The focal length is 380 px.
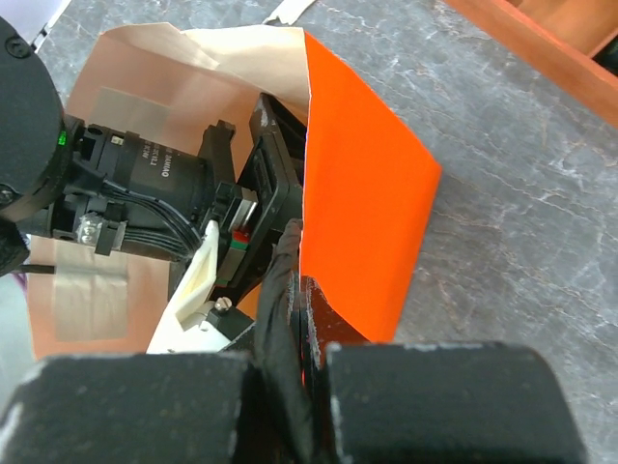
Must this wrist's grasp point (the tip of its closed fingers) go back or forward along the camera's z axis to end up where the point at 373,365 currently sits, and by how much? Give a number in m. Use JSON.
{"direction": "back", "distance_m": 0.115}

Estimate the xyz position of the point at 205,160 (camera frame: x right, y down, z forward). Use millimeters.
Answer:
(-50, -35, 184)

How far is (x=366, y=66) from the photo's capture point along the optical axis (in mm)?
395

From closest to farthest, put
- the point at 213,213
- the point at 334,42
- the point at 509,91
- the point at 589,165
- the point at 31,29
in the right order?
the point at 213,213 → the point at 589,165 → the point at 509,91 → the point at 334,42 → the point at 31,29

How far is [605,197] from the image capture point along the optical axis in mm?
317

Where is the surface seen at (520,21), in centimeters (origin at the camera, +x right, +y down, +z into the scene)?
(17.4, -17.1, 30.3)

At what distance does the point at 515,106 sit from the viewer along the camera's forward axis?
344 mm

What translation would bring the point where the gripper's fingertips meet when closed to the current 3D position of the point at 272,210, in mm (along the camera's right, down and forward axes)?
(-12, -30, 2)

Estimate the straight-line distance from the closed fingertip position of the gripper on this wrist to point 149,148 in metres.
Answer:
0.10

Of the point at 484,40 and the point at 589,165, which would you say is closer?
the point at 589,165

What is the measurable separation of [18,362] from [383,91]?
63.2 cm

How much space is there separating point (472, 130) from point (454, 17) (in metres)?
0.12

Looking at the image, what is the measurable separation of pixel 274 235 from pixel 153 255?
0.215 ft

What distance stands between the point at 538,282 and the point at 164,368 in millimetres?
369

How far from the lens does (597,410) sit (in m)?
0.31

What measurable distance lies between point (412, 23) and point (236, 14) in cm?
21.3

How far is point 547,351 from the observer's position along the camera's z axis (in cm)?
32.6

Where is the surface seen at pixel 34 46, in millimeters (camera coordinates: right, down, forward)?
(-443, -302, 607)

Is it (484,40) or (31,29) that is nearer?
(484,40)

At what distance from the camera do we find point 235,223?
15.9 centimetres

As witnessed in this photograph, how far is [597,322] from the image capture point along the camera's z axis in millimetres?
315

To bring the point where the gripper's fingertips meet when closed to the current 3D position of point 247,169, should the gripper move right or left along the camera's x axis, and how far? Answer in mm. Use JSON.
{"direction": "left", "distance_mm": 26}

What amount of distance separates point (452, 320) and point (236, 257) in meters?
0.26

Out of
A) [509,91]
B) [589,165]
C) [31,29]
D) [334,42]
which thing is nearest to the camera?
[589,165]

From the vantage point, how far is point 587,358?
0.32m

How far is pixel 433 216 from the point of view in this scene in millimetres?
365

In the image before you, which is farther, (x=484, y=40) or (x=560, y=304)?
(x=484, y=40)
